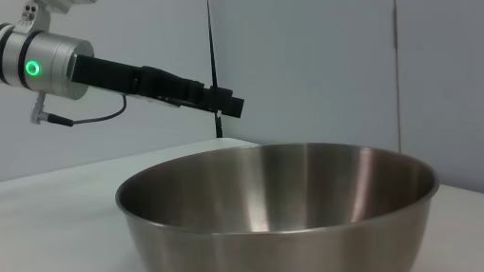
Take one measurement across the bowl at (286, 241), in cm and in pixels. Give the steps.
Real span ~ 19.8 cm
Opposite edges: (137, 248), (421, 237)
Apparent span = sqrt((421 - 137)**2 + (248 - 237)**2) = 284 px
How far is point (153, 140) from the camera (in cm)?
104.3
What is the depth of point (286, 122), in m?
0.93
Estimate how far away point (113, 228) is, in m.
0.67
